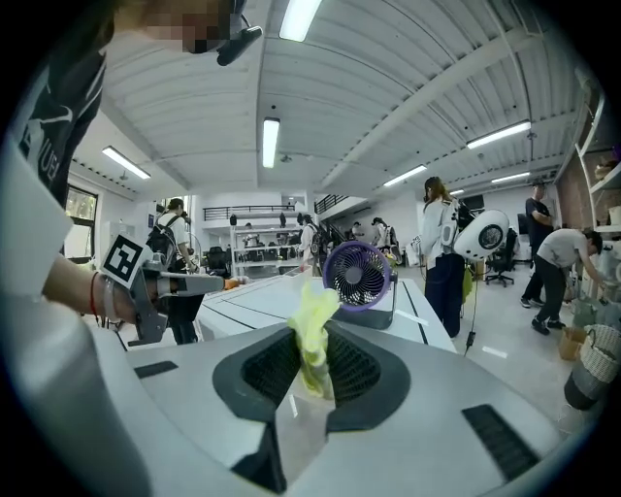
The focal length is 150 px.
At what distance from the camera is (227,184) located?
3.480 metres

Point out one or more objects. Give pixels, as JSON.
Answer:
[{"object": "pale yellow cloth", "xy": [313, 326]}]

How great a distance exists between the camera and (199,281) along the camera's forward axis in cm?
18.9

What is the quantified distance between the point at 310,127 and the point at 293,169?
143.5 cm

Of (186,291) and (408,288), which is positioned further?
(408,288)

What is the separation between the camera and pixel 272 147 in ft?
6.295

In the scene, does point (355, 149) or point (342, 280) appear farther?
point (355, 149)

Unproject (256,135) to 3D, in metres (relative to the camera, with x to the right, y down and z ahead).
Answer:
(-0.894, -1.781, 1.855)

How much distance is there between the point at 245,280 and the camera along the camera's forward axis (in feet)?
9.451

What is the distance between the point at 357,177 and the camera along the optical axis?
3877 mm

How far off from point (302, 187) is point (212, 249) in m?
3.009

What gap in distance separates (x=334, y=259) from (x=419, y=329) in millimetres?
245

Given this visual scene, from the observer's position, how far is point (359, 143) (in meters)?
2.385

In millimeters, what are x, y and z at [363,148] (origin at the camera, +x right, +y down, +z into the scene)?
(924, -1906, 2347)

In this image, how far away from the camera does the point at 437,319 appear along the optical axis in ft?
0.862

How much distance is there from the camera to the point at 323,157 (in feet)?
9.581

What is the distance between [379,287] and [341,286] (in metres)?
0.088

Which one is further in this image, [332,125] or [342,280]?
[332,125]
